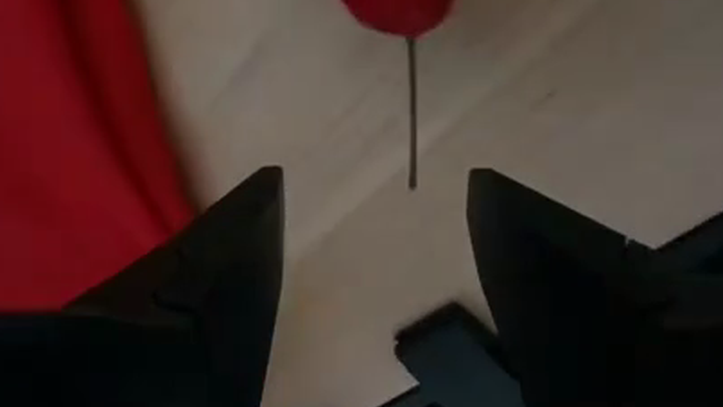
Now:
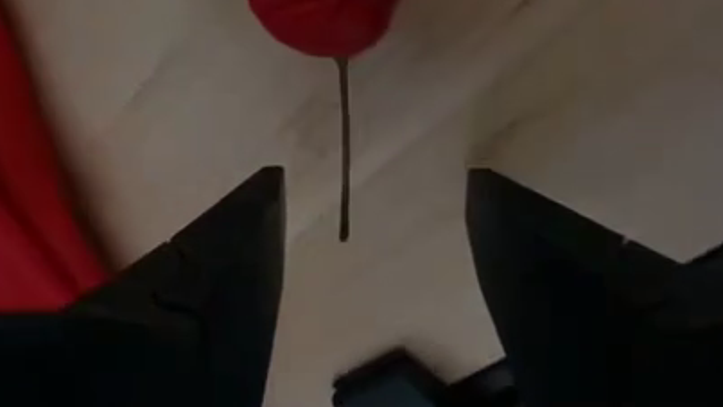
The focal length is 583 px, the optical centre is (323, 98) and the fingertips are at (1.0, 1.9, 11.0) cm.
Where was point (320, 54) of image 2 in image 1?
[393, 33]
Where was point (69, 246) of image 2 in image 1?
[173, 204]
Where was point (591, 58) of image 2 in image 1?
[616, 38]
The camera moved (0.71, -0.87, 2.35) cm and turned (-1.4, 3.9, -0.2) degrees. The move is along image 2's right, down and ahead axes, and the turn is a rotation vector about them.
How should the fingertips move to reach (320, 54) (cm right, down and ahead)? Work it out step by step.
In image 1: (393, 33)
Lens distortion: small
With the camera's turn undone = (393, 33) rotated by (1.4, -3.9, 0.2) degrees = (353, 19)
Shift in y = 19 - 54 = -35 px
Pixels from centre = 19 - 98 = -79 px
Depth = (focal length * move down - pixels from centre * move ahead) / shift = (583 * (-0.87) - (-79) * 2.35) / (-35) = (-507.21 - (-185.65)) / (-35) = -321.56 / (-35) = 9.2 cm
Right of the camera = (x - centre x) * depth / focal length = (320 - 323) * 9.2 / 583 = 0.0 cm
Down from the camera = (y - centre y) * depth / focal length = (54 - 98) * 9.2 / 583 = -0.7 cm
From the fingertips = (right, down, depth) - fingertips = (0.0, -0.7, 9.2) - (1.0, 1.9, 11.0) = (-1.0, -2.6, -1.8) cm
Between the fingers? no
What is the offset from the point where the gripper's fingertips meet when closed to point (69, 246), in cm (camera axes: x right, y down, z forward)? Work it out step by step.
In image 1: (173, 204)
Lens distortion: small
With the camera's turn undone = (173, 204) rotated by (1.4, -3.9, 0.2) degrees = (130, 191)
Shift in x = 130 - 69 = 61 px
Pixels from centre = 130 - 323 = -193 px
Depth = (focal length * move right - pixels from centre * move ahead) / shift = (583 * 0.71 - (-193) * 2.35) / 61 = (413.93 - (-453.55)) / 61 = 867.48 / 61 = 14.2 cm
Right of the camera = (x - centre x) * depth / focal length = (69 - 323) * 14.2 / 583 = -6.2 cm
Down from the camera = (y - centre y) * depth / focal length = (246 - 98) * 14.2 / 583 = 3.6 cm
From the fingertips = (right, down, depth) - fingertips = (-6.2, 3.6, 14.2) - (1.0, 1.9, 11.0) = (-7.2, 1.7, 3.2) cm
Between the fingers? no
